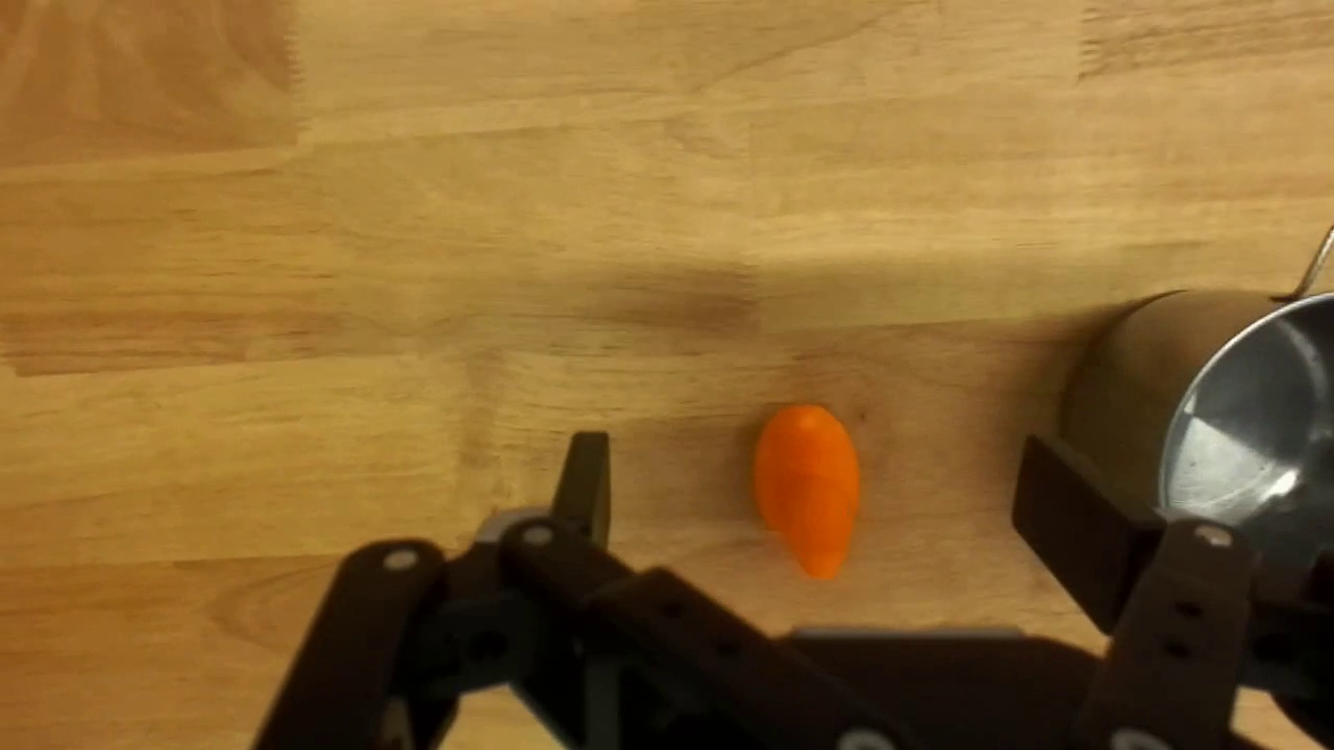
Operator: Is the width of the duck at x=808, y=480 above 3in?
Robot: Nope.
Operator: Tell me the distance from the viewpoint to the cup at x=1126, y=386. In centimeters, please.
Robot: That's 23.1cm.
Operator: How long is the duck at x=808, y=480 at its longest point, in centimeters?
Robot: My estimate is 5.8cm.
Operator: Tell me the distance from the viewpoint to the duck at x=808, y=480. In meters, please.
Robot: Depth: 0.256m.
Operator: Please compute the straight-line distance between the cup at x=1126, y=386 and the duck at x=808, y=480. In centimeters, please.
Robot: Best guess: 10.0cm.
